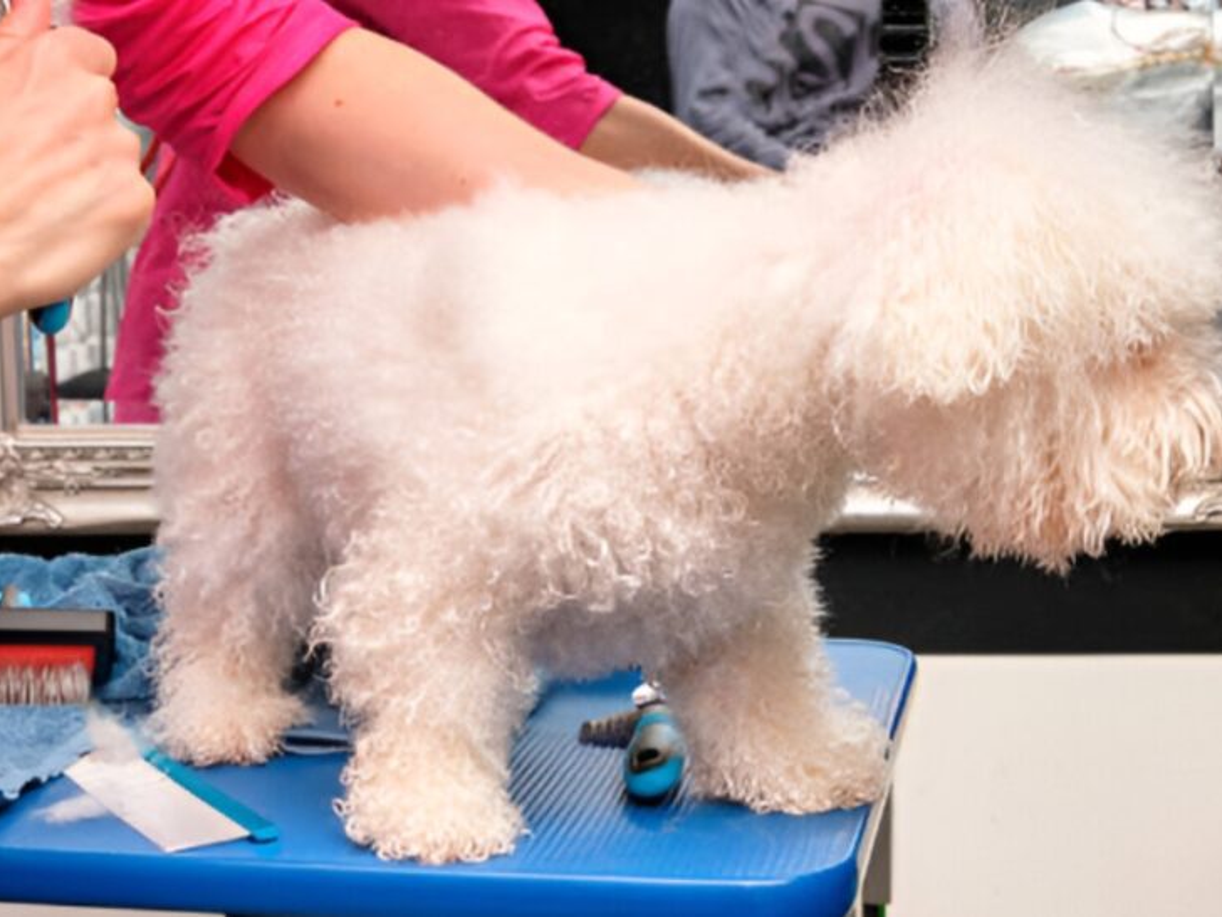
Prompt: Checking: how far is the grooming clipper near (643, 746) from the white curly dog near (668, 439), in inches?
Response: Approx. 7.7 inches.

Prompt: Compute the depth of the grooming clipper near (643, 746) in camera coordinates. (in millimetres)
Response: Approx. 1264 millimetres.

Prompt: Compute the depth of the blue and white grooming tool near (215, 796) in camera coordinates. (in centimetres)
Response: Approx. 121.5 centimetres.

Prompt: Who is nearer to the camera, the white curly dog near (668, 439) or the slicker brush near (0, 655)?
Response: The white curly dog.

